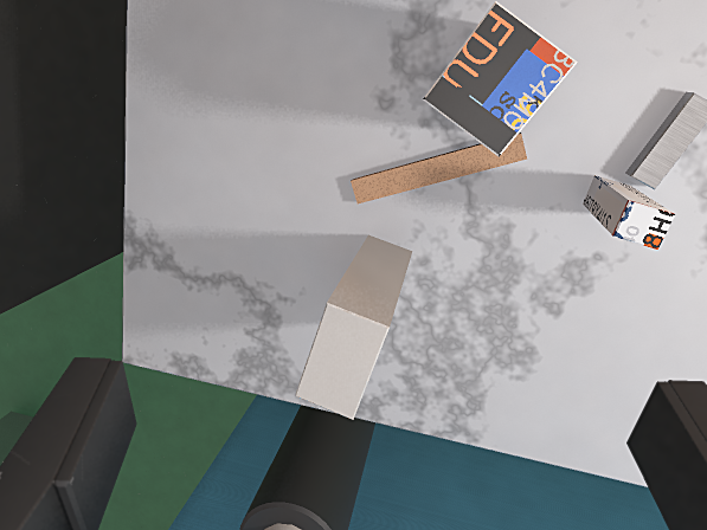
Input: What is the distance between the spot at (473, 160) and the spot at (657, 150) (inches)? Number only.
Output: 4.3
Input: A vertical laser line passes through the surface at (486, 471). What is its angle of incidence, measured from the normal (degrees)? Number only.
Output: 90
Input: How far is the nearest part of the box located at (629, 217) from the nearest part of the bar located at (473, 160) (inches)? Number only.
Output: 1.7
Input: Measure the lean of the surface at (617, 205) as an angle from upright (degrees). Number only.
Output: 0
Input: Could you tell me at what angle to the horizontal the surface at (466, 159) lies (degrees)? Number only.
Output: 0
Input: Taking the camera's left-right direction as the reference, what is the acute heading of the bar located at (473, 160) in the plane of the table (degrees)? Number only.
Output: 17
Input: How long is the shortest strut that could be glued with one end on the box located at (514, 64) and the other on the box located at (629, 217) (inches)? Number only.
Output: 2.7
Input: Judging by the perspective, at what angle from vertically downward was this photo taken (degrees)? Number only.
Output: 21
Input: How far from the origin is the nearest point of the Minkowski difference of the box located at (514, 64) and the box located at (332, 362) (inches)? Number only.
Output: 3.8
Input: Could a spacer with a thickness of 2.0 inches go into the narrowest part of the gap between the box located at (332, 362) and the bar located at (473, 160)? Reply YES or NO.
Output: NO
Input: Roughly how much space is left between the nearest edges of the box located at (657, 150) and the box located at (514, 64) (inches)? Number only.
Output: 3.2
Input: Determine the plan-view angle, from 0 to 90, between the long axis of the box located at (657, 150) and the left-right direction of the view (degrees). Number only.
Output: 61
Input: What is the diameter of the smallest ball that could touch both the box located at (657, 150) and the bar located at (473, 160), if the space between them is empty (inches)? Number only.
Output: 2.4
